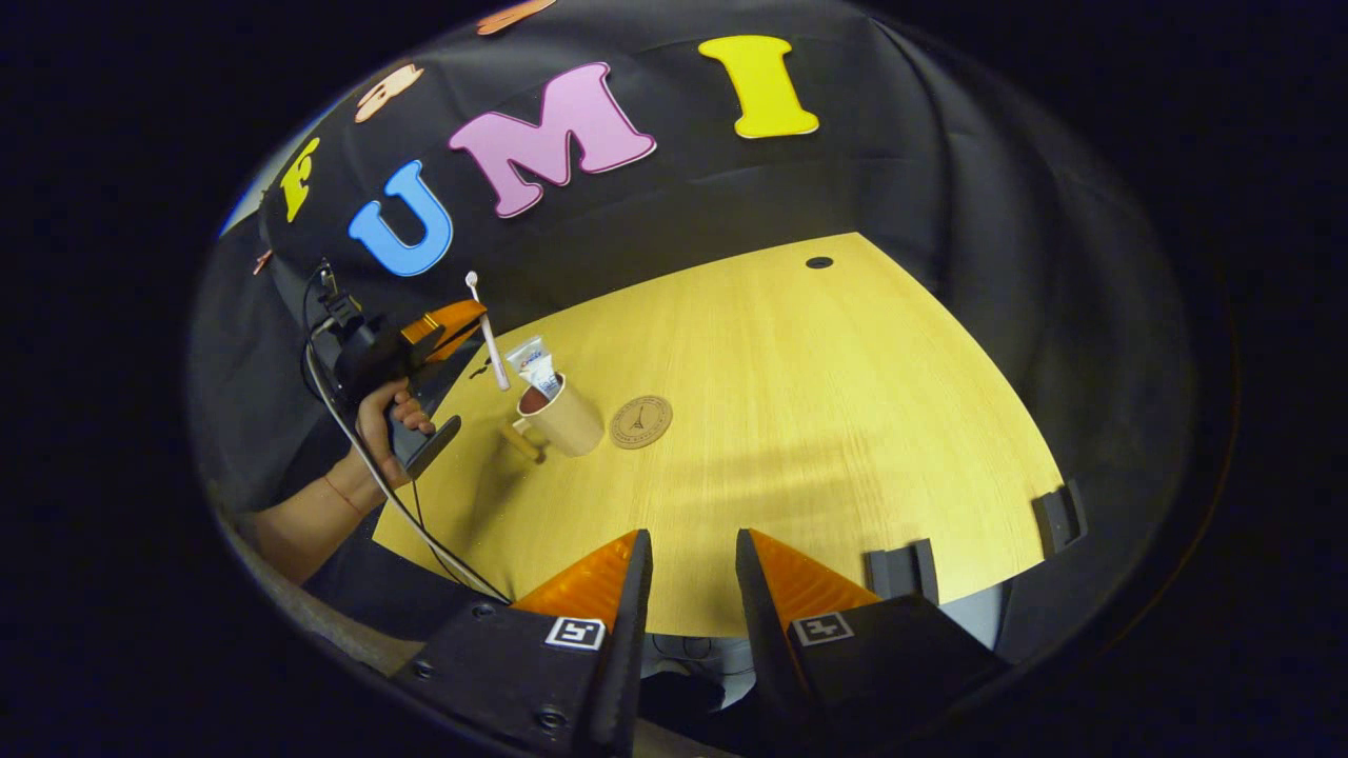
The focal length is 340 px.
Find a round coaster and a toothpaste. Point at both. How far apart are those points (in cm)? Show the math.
Round coaster: at (643, 419), depth ~ 42.5 cm
Toothpaste: at (531, 359), depth ~ 35.9 cm
Gap in the image plane ~ 14.9 cm
Depth gap = 42.5 - 35.9 = 6.6 cm
Straight-line distance = sqrt(gap in the image plane**2 + depth gap**2) = sqrt(14.9**2 + 6.6**2) = 16.3 cm
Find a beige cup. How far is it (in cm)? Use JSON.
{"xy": [569, 422], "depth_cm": 39.5}
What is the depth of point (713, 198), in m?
0.568
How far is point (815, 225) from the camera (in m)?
0.594
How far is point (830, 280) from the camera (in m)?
0.481
